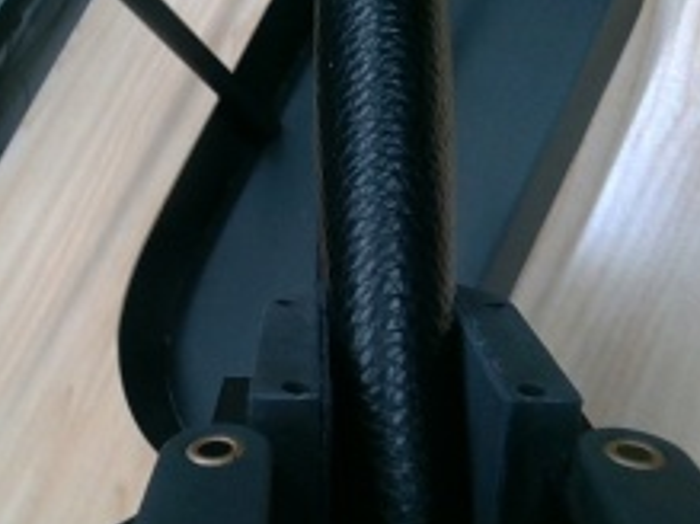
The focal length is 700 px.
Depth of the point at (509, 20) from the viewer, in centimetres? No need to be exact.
29 cm
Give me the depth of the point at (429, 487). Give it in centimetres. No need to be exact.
9 cm
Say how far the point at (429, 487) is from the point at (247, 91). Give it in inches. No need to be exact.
10 in
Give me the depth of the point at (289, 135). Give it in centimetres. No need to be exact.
33 cm
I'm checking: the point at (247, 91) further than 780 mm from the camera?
No
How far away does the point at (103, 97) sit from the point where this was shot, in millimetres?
420 mm
